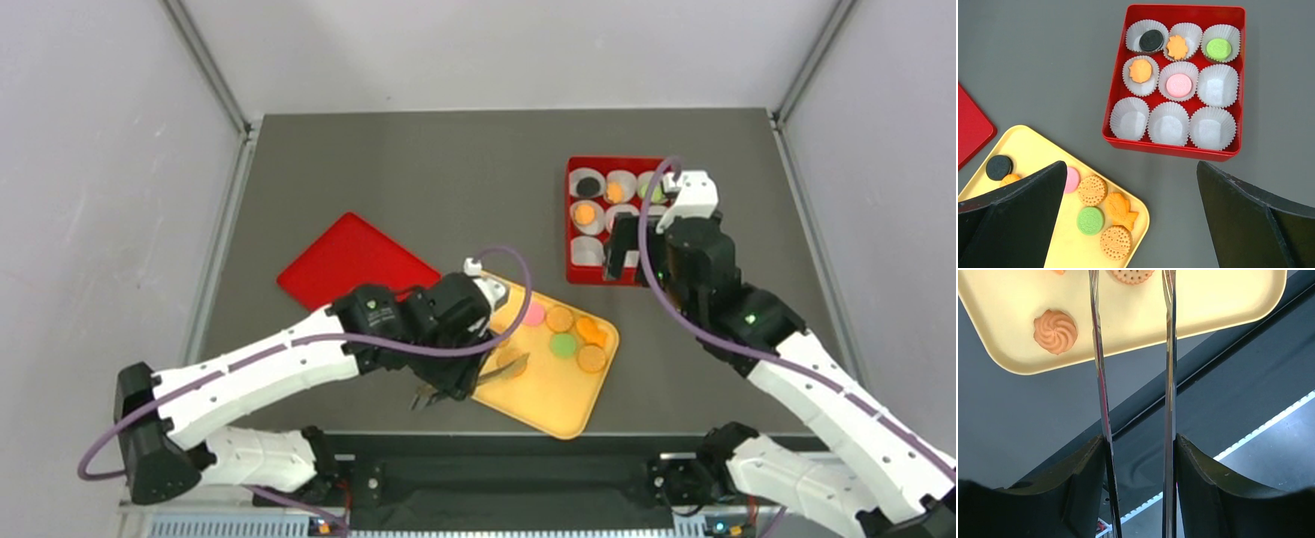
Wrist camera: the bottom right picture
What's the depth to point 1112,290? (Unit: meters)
approximately 0.237 meters
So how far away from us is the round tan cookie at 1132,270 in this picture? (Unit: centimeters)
approximately 22.4 centimeters
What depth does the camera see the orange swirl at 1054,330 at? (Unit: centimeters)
approximately 23.2 centimeters
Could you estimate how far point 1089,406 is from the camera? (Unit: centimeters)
approximately 29.0 centimeters
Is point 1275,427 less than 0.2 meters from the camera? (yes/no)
no
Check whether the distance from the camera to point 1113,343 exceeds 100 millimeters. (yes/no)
yes
